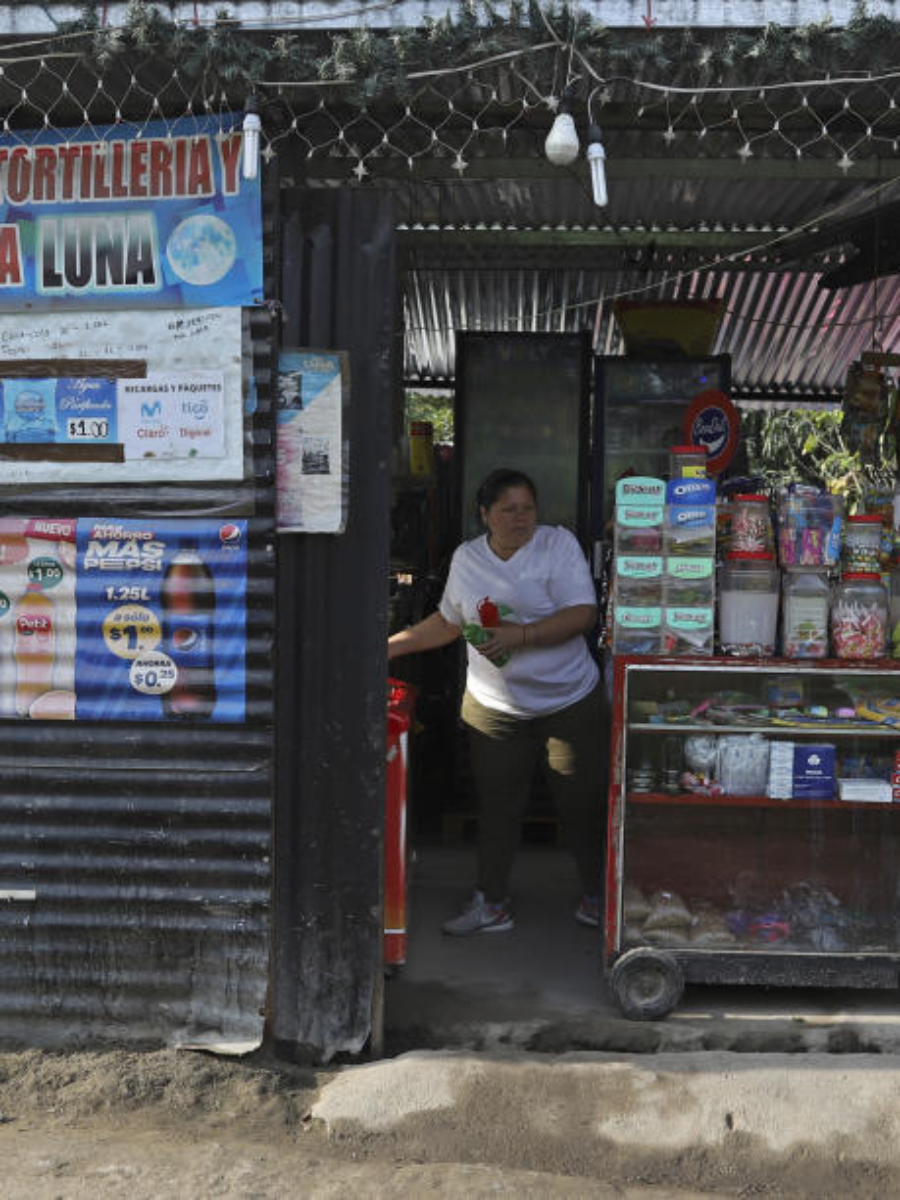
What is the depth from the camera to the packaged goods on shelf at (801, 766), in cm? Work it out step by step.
Opposite edges: (767, 771), (836, 771)
Actual span across the view ≈ 24.7 cm
Span in the image = 836 - 767 = 69 px
Focal length ≈ 1310 px
Depth = focal length × actual span / span in the image = 1310 × 24.7 / 69 = 468.9 cm
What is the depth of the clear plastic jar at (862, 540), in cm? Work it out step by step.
Opposite edges: (863, 514), (863, 573)
Actual span across the view ≈ 21.3 cm
Span in the image = 573 - 514 = 59 px
Depth = focal length × actual span / span in the image = 1310 × 21.3 / 59 = 472.9 cm
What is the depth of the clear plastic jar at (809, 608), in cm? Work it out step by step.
Opposite edges: (807, 570), (805, 659)
Actual span across the view ≈ 31.6 cm
Span in the image = √((807 - 805)² + (659 - 570)²) = 89 px
Depth = focal length × actual span / span in the image = 1310 × 31.6 / 89 = 465.1 cm
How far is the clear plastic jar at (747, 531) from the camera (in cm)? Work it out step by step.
Opposite edges: (750, 494), (750, 559)
Actual span across the view ≈ 23.3 cm
Span in the image = 559 - 494 = 65 px
Depth = focal length × actual span / span in the image = 1310 × 23.3 / 65 = 469.6 cm
